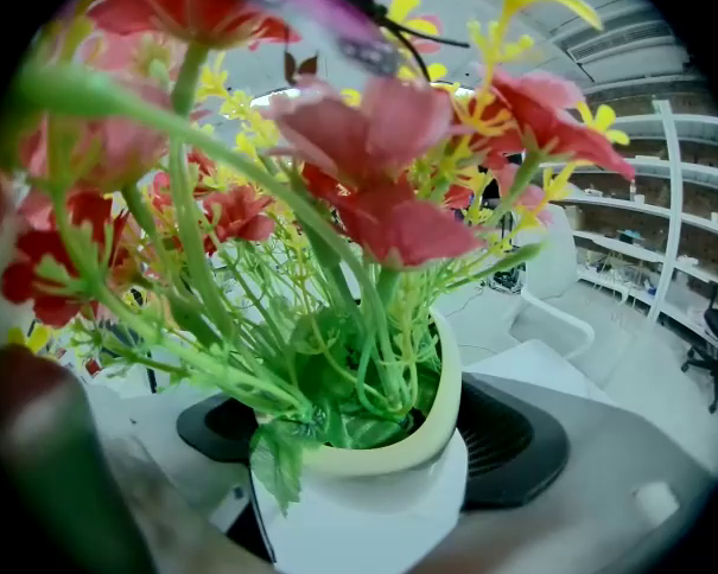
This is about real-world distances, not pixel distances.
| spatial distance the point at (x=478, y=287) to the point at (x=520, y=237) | 2.0 m. |
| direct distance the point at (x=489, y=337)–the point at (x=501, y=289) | 0.8 m. |
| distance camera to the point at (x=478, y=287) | 1.7 m. |
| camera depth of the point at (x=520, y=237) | 2.5 m. |
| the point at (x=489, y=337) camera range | 1.0 m. |
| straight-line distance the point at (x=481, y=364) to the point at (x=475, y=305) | 1.2 m. |
